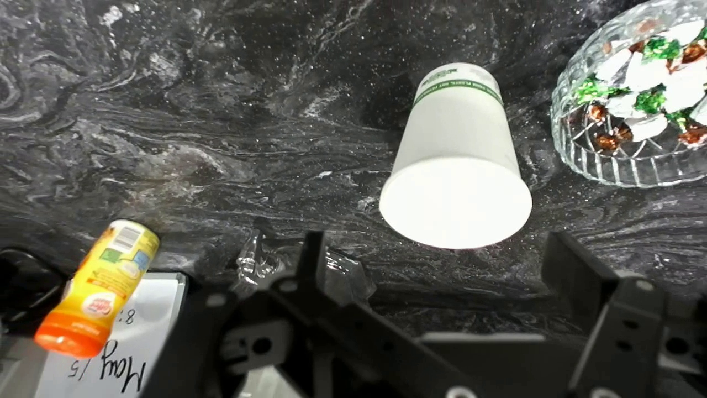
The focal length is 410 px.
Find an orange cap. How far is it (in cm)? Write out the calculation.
Location: (72, 334)
Edges: (66, 354), (77, 317)
Apparent size = √((77 - 66)² + (354 - 317)²) = 39 px
True size ≈ 4.7 cm
Distance from the camera = focal length · true size / apparent size = 410 · 4.7 / 39 = 49.4 cm
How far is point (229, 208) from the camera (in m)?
0.509
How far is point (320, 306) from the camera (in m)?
0.103
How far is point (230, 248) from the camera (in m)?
0.600
